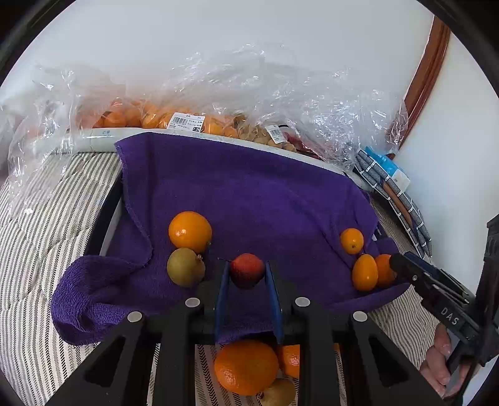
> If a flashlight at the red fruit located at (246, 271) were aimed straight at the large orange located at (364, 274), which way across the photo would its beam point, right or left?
right
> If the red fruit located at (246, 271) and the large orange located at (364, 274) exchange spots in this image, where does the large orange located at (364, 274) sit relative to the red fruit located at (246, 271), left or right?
left
